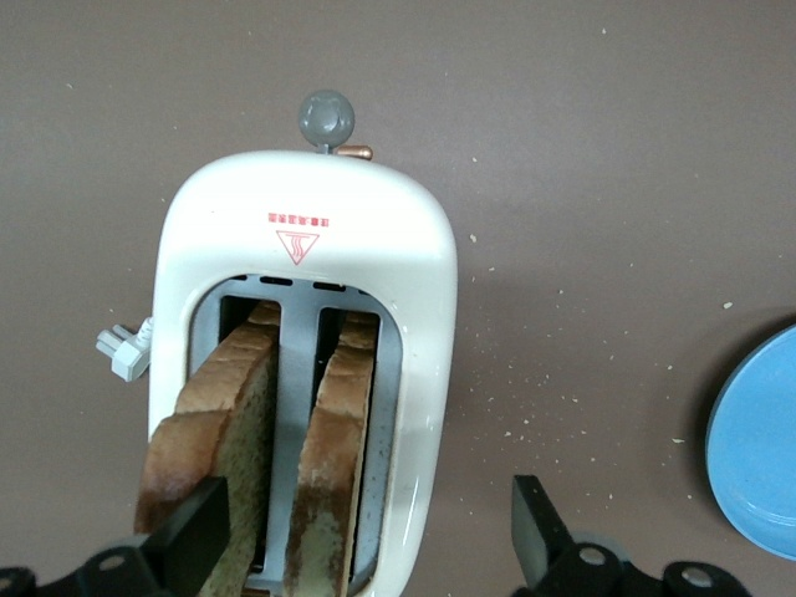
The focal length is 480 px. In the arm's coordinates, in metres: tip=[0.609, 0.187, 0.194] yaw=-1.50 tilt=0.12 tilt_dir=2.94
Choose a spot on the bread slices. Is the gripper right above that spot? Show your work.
Bread slices: pixel (335, 460)
Spot straight below the gripper: (381, 429)
Offset right in the image ≈ -0.009 m
Offset up in the image ≈ 0.019 m, after correcting for the viewing angle (in raw pixels, the point is below the landing spot)
Image right, in the arm's axes = (cos(yaw), sin(yaw)) = (cos(-1.50), sin(-1.50)) = (0.071, -0.997)
Image up, in the arm's axes = (-sin(yaw), cos(yaw)) = (0.997, 0.071)
Move = offset right × image right + offset up × image up = -0.009 × (0.071, -0.997) + 0.019 × (0.997, 0.071) = (0.018, 0.010) m
Target = tip + move = (0.609, 0.187) + (0.018, 0.010) = (0.627, 0.197) m
Distance to move = √(0.018² + 0.010²) = 0.021 m
Lined up (within 0.02 m)? 0.021 ≥ 0.02, so no
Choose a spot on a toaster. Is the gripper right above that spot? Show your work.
Toaster: pixel (310, 198)
Spot straight below the gripper: (381, 429)
Offset right in the image ≈ -0.024 m
Offset up in the image ≈ 0.097 m
Image right, in the arm's axes = (cos(yaw), sin(yaw)) = (cos(-1.50), sin(-1.50)) = (0.071, -0.997)
Image up, in the arm's axes = (-sin(yaw), cos(yaw)) = (0.997, 0.071)
Move = offset right × image right + offset up × image up = -0.024 × (0.071, -0.997) + 0.097 × (0.997, 0.071) = (0.095, 0.031) m
Target = tip + move = (0.609, 0.187) + (0.095, 0.031) = (0.704, 0.218) m
Distance to move = √(0.095² + 0.031²) = 0.100 m
Lined up (within 0.02 m)? 0.100 ≥ 0.02, so no
